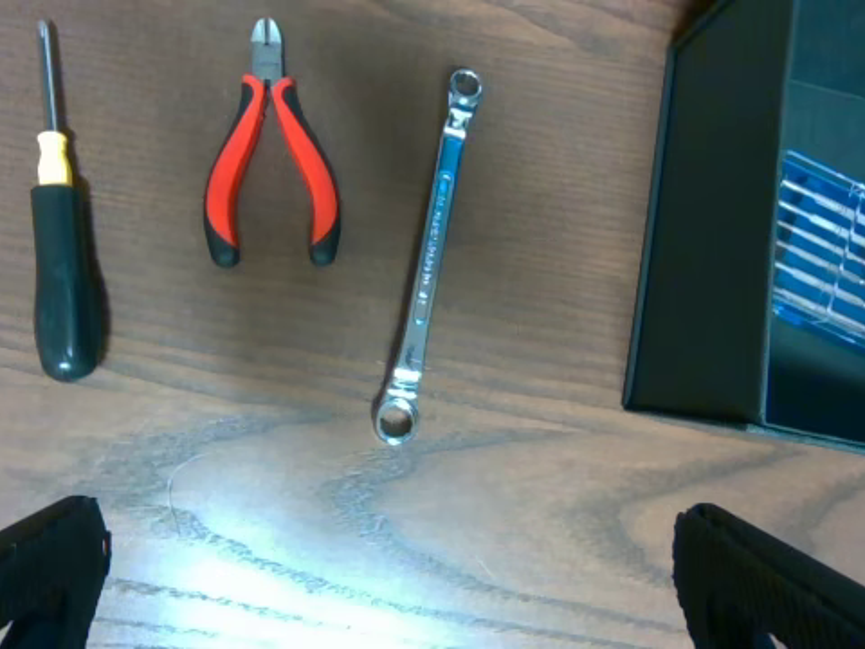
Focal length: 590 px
> how far do the fingers have to go forward to get to the screwdriver located at x=67, y=309
A rough figure will do.
Roughly 13 cm.
> With 6 cm more along my pointing direction, would I still be short of the wrench located at x=395, y=415? Write 1 for yes and 0 for no.
1
> Is the screwdriver located at x=67, y=309 sitting left or right of the fingertips?
Left.
